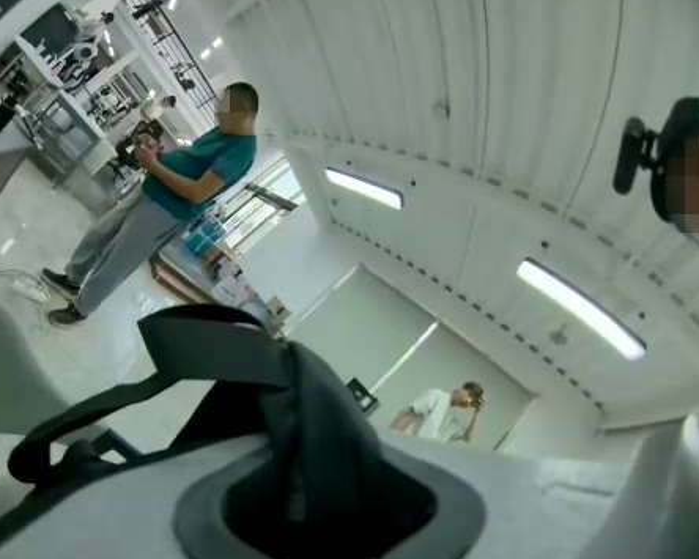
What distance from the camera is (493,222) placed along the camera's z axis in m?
2.143

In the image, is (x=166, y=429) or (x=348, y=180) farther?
(x=348, y=180)

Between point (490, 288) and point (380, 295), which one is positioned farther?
point (380, 295)

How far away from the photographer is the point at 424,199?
8.667ft

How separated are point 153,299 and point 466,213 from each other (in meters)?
3.377

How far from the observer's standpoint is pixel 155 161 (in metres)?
0.843

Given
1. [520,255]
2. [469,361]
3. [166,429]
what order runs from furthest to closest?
[469,361], [520,255], [166,429]

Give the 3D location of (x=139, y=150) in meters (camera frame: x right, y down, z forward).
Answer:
(-0.947, -0.648, 0.804)

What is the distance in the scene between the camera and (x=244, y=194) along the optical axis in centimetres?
617.1

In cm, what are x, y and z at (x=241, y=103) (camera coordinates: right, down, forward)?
(-49.8, -89.7, 98.4)

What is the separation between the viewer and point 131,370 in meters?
1.089

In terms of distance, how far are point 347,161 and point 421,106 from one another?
4.817ft

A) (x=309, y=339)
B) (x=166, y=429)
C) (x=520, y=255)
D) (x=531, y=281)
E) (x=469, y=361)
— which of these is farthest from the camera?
(x=309, y=339)

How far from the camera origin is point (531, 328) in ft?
8.463

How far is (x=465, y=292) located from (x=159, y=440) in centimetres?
366.2

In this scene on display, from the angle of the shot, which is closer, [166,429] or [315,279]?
[166,429]

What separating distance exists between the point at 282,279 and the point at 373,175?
2547 millimetres

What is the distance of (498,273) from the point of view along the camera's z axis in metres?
2.523

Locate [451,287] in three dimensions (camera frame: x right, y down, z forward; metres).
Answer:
(1.507, 0.098, 3.478)

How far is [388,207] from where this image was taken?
3.267 metres

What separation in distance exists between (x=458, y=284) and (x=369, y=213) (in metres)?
1.704

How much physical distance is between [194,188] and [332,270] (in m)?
3.421

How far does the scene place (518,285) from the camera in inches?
93.46
